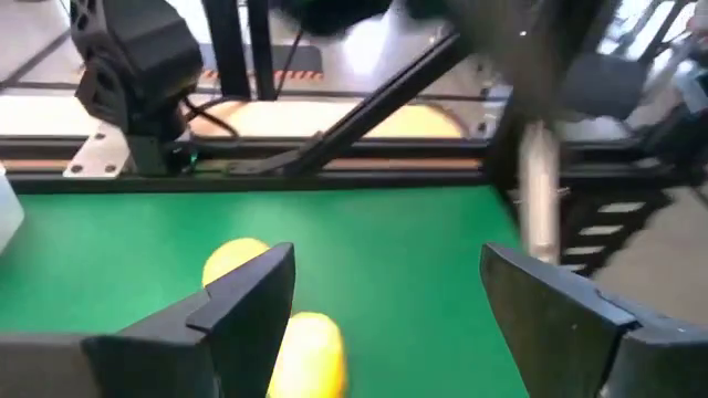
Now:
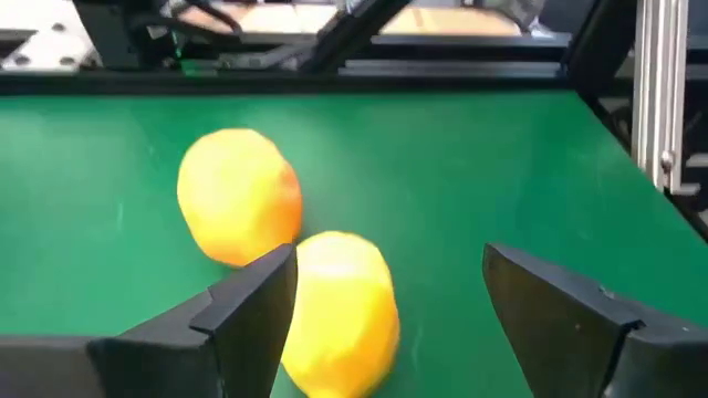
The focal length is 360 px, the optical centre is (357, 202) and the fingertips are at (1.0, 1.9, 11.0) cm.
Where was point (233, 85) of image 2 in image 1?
[235, 184]
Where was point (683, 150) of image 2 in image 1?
[561, 238]
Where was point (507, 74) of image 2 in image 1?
[441, 171]
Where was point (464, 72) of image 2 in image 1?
[410, 171]
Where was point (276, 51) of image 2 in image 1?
[268, 160]
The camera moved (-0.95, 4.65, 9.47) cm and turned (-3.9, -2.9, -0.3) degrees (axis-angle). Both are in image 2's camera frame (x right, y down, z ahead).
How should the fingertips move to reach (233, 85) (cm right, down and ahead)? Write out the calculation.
Same point in image 1: (235, 184)
Lens distortion: small
Without the rotation = (235, 184) rotated by (3.9, 2.9, 0.3) degrees = (255, 159)
Disparity in y = 159 - 85 = 74 px
Pixels from centre = 159 - 202 = -43 px
Depth = (focal length * move down - pixels from centre * move ahead) / disparity = (360 * 4.65 - (-43) * 9.47) / 74 = (1674 - (-407.21)) / 74 = 2081.21 / 74 = 28.1 cm
Right of the camera = (x - centre x) * depth / focal length = (233 - 357) * 28.1 / 360 = -9.7 cm
Down from the camera = (y - centre y) * depth / focal length = (85 - 202) * 28.1 / 360 = -9.1 cm
From the fingertips = (right, down, depth) - fingertips = (-9.7, -9.1, 28.1) - (1.0, 1.9, 11.0) = (-10.7, -11.0, 17.1) cm
Would closing now pinch that exact spot? no
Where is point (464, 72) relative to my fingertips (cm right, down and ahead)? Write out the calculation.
Same point in image 1: (410, 171)
Lens distortion: small
Without the rotation = (410, 171) rotated by (3.9, 2.9, 0.3) degrees = (430, 146)
Disparity in y = 146 - 72 = 74 px
Pixels from centre = 146 - 202 = -56 px
Depth = (focal length * move down - pixels from centre * move ahead) / disparity = (360 * 4.65 - (-56) * 9.47) / 74 = (1674 - (-530.32)) / 74 = 2204.32 / 74 = 29.8 cm
Right of the camera = (x - centre x) * depth / focal length = (464 - 357) * 29.8 / 360 = 8.9 cm
Down from the camera = (y - centre y) * depth / focal length = (72 - 202) * 29.8 / 360 = -10.8 cm
From the fingertips = (right, down, depth) - fingertips = (8.9, -10.8, 29.8) - (1.0, 1.9, 11.0) = (7.9, -12.7, 18.8) cm
Would closing now pinch that exact spot? no
